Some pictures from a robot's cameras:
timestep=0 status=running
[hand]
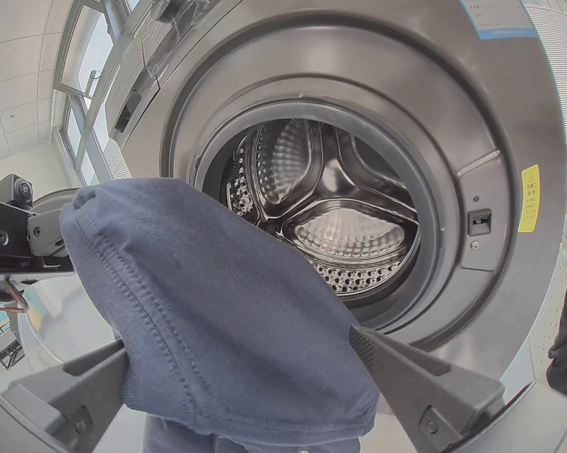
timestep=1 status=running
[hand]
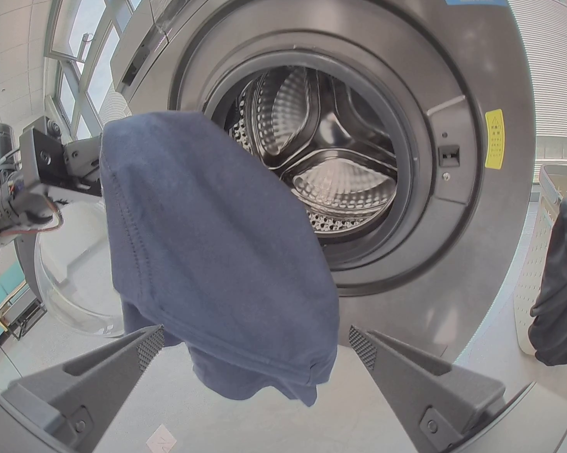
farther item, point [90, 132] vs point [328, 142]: point [90, 132]
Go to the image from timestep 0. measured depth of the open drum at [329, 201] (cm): 50.0
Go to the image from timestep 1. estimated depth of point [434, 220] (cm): 20.8
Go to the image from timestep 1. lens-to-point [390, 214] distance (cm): 23.2
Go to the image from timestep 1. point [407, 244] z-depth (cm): 24.2
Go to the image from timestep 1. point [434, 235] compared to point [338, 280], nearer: point [434, 235]
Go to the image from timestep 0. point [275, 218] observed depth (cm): 59.9
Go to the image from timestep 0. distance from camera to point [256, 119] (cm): 17.8
